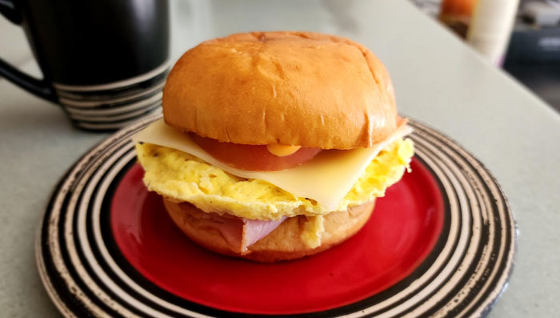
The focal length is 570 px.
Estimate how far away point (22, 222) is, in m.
0.288
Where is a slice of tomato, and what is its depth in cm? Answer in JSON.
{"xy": [253, 155], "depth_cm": 24.4}
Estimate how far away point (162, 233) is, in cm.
27.2
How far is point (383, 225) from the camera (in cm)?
28.0
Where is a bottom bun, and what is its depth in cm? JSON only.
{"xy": [277, 238], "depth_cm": 25.1}
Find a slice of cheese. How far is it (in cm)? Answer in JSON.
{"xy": [295, 179], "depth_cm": 24.3}
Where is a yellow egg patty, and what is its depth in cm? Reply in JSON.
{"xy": [258, 191], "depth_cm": 23.9}
